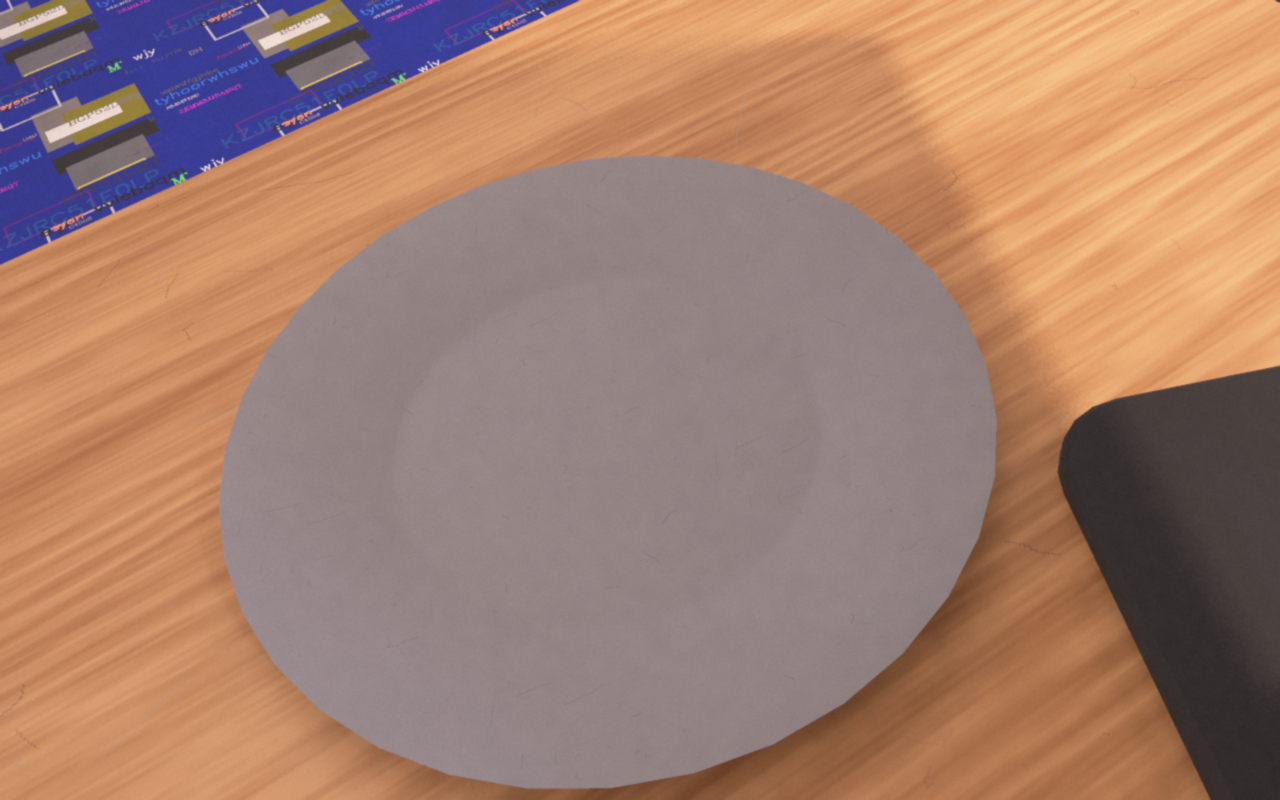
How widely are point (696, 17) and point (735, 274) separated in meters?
0.169

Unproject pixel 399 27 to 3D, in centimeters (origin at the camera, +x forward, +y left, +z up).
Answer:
(165.4, 34.5, 53.5)

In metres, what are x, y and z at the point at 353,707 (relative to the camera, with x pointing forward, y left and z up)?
(0.306, 0.076, -0.082)

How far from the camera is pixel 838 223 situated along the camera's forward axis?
399 mm

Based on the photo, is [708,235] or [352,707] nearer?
[352,707]

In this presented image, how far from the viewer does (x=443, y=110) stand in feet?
1.614

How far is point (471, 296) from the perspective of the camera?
410 millimetres

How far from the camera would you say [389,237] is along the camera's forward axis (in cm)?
42.0

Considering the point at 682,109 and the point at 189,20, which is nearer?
the point at 682,109

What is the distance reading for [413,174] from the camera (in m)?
0.468

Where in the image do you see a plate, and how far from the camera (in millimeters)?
[608,472], 359 millimeters

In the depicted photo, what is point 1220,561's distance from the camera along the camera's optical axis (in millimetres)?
310

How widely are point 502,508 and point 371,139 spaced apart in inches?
8.11

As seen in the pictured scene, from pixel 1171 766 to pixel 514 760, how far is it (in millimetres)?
165

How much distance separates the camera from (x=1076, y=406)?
1.178ft

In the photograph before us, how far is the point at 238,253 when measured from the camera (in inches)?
17.72

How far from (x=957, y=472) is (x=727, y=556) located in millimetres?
70
